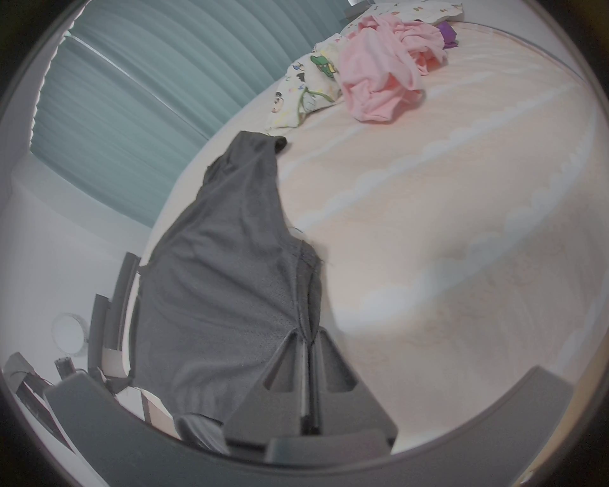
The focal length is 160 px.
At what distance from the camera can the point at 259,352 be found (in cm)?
9.4

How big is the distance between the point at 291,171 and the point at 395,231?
0.12 metres

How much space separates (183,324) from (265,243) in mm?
140

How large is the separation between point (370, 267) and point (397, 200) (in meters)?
0.05

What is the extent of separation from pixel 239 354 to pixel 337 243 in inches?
4.18

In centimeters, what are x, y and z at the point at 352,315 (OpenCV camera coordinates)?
(2.6, 3.8, 8.2)

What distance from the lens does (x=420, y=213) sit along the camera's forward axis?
0.08 metres

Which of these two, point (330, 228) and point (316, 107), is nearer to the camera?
point (330, 228)

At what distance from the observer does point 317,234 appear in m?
0.12

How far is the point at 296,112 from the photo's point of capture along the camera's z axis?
198mm

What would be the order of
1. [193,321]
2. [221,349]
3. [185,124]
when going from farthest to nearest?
[185,124]
[193,321]
[221,349]

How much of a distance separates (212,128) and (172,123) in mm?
397

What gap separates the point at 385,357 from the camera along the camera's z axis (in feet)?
0.21

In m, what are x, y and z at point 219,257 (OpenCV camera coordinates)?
(-0.086, 0.014, 0.155)

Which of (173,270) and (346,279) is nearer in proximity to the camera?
(346,279)

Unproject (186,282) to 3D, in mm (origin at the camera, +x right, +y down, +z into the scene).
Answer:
(-143, 47, 170)

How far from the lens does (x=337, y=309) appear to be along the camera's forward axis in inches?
3.45

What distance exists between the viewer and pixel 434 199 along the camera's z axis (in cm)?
8.0

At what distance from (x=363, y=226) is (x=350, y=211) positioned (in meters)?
0.02

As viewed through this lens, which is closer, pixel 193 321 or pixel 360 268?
pixel 360 268

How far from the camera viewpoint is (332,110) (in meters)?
0.18

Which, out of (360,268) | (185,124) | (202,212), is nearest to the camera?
(360,268)

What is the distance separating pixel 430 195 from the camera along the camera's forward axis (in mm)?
82
